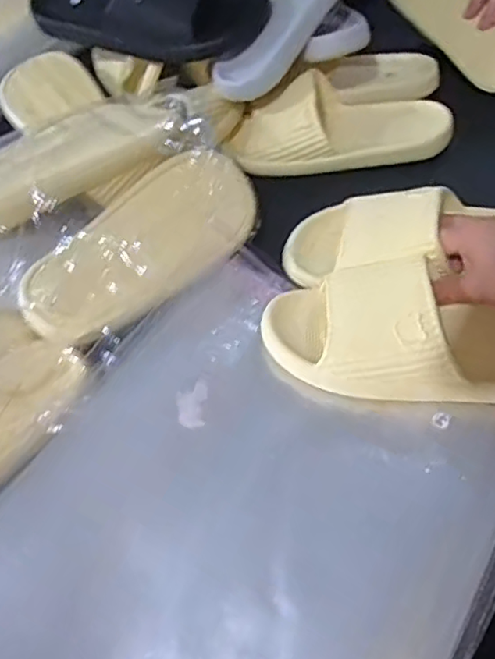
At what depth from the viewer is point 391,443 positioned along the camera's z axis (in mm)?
403

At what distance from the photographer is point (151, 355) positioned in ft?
1.474

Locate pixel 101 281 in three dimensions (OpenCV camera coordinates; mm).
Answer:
(-120, -38, 464)

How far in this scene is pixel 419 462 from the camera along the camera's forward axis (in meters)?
0.391

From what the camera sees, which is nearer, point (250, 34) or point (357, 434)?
point (357, 434)

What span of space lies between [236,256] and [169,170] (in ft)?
0.343

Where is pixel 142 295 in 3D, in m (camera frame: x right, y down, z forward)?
(-0.088, -0.027, 0.470)

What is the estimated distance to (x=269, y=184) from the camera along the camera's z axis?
2.103 ft

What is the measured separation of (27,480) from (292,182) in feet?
1.393

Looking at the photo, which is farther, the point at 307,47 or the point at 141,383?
the point at 307,47

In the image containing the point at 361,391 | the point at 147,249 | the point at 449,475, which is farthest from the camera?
the point at 147,249

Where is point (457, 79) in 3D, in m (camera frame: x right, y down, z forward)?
(0.248, -0.294, 0.702)

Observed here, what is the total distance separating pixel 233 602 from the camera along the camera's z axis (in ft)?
1.135

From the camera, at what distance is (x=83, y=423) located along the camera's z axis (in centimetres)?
39.9

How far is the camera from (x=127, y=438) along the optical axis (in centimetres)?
39.9

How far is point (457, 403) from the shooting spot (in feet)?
1.383

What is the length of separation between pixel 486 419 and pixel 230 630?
0.237 metres

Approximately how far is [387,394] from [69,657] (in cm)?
27.8

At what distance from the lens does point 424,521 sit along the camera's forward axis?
36.7cm

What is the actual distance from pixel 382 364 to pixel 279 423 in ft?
0.287

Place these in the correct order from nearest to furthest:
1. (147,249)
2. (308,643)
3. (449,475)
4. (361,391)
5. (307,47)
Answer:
1. (308,643)
2. (449,475)
3. (361,391)
4. (147,249)
5. (307,47)

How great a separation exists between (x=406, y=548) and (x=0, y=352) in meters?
0.352
